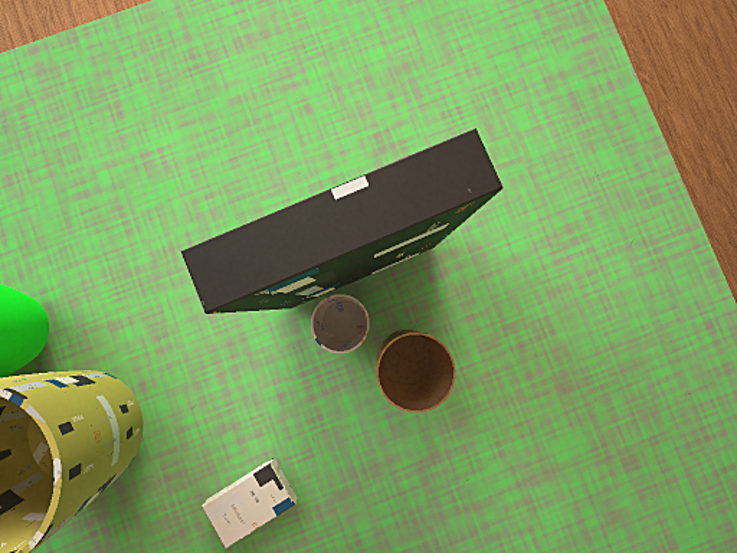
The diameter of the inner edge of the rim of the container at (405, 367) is 55 mm.
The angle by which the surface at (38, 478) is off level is 81 degrees.
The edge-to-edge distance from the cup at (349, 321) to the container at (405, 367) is 15 mm.
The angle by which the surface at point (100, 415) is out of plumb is 5 degrees.
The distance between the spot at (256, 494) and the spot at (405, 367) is 172 mm.
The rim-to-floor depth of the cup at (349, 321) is 48 mm.
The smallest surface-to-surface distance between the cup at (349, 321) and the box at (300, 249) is 6 mm.
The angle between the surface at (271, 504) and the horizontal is 0 degrees.
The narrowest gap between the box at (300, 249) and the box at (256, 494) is 137 mm.
